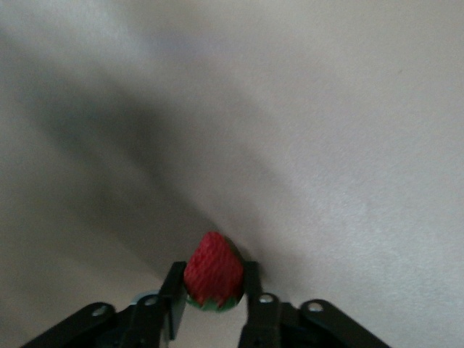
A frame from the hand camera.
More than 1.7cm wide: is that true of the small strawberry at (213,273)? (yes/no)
Yes.
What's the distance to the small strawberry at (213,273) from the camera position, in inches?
5.2in.
